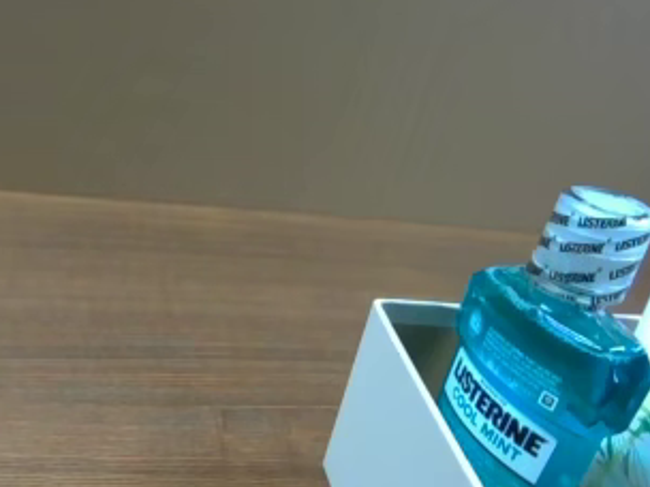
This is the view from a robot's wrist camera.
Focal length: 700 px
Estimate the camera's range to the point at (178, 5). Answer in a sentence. The depth of the point at (178, 5) is 53.9 cm.
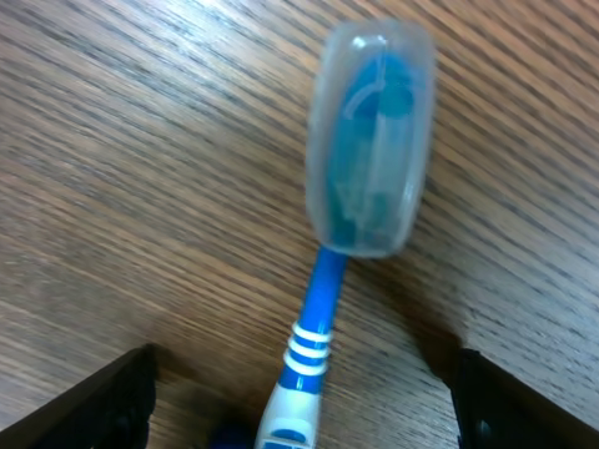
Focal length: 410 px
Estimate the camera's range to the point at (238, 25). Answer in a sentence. The depth of the point at (238, 25) is 7.7 cm.
